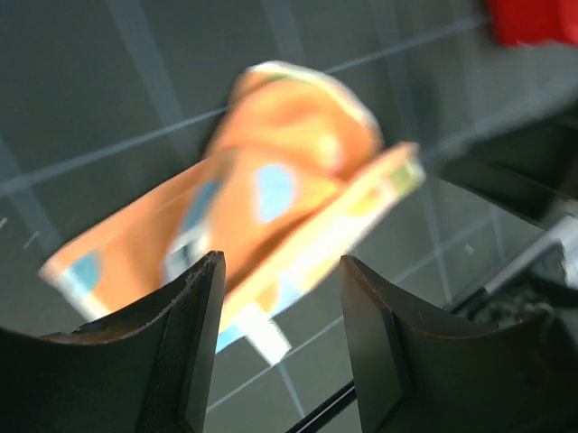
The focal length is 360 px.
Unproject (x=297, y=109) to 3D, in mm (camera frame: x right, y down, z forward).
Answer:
(6, -85, 277)

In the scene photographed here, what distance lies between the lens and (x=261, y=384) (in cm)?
31.2

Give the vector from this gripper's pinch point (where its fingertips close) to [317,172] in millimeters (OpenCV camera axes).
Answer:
(25, -54, 126)

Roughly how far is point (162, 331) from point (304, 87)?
9.50 inches

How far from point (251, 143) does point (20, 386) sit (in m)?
0.233

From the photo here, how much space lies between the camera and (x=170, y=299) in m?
0.094

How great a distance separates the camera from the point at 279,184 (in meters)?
0.253

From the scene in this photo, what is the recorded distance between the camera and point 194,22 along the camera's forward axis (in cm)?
25.1

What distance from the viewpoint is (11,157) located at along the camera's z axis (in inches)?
8.37

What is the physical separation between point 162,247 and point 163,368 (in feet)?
0.608

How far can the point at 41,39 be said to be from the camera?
213 millimetres

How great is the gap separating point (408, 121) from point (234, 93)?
0.182 metres

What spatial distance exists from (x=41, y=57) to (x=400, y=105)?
0.960ft

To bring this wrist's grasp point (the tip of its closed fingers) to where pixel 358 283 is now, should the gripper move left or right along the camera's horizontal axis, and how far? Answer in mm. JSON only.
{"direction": "right", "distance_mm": 25}

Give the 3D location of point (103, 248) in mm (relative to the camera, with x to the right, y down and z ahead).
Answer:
(-125, 20, 236)

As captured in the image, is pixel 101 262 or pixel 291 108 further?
pixel 291 108

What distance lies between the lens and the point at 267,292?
26.0cm

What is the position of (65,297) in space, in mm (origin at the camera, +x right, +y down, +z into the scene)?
(-150, 53, 235)

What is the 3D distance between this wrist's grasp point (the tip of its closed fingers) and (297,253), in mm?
118

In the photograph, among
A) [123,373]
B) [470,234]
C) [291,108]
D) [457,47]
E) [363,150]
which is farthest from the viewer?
[470,234]

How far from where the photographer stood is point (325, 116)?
0.286 metres

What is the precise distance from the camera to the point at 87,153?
0.231 m

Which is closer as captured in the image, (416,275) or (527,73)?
(416,275)

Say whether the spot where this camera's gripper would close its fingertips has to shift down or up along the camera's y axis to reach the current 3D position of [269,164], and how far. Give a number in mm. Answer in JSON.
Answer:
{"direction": "up", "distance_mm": 56}

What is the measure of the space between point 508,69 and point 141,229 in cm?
44.1

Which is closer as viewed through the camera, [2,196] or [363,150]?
[2,196]

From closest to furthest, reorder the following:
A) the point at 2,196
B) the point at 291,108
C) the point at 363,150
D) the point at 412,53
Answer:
the point at 2,196, the point at 291,108, the point at 363,150, the point at 412,53
